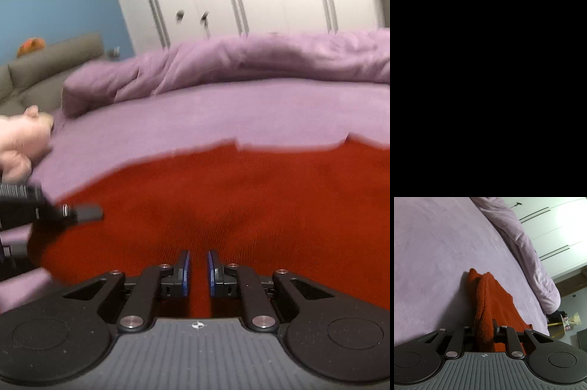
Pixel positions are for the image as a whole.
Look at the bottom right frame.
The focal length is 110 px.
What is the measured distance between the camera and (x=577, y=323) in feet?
5.404

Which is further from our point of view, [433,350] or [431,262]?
[431,262]

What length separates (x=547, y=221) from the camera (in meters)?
1.493

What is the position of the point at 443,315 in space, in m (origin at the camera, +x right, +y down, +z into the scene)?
(-0.065, 0.031, 0.142)

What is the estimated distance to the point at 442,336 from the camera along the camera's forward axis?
0.257ft

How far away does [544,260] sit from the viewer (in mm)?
1901

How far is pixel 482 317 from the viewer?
12.6 cm

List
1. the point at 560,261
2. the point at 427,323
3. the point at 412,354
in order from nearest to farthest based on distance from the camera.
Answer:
the point at 412,354 → the point at 427,323 → the point at 560,261

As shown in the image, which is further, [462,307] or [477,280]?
[477,280]

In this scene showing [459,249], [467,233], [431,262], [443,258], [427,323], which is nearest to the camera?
[427,323]

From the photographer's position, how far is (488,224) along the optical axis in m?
0.551

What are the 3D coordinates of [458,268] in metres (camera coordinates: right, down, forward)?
(-0.063, -0.050, 0.208)

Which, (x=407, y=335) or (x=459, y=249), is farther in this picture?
(x=459, y=249)

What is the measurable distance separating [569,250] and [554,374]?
2.359 meters

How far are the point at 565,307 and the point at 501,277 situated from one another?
114.65 inches

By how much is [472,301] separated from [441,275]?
0.071 meters

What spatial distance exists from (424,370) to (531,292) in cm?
79.9

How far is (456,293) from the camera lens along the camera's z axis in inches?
7.08

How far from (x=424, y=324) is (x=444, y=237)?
0.594 ft

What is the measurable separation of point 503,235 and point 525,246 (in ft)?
0.567

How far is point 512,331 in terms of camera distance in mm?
98

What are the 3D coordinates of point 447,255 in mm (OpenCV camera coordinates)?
(-81, -72, 192)

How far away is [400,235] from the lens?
0.111 metres
